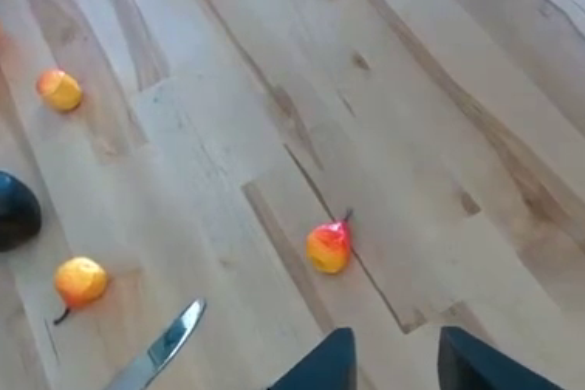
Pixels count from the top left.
[INFO] the red fruit seen at [327, 245]_width: 3 cm
[INFO] estimated depth of the red fruit seen at [327, 245]: 32 cm
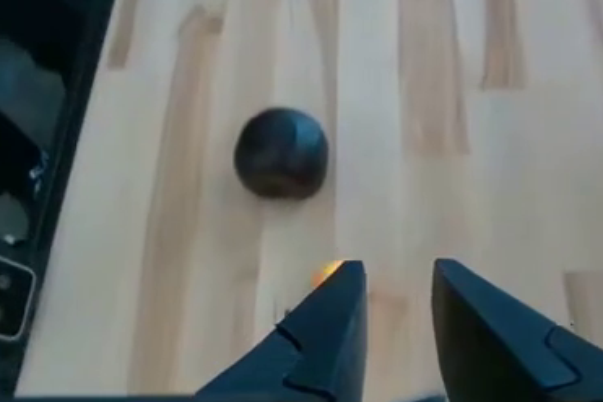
[INFO] the black fruit seen at [280, 153]_width: 5 cm
[INFO] estimated depth of the black fruit seen at [280, 153]: 30 cm
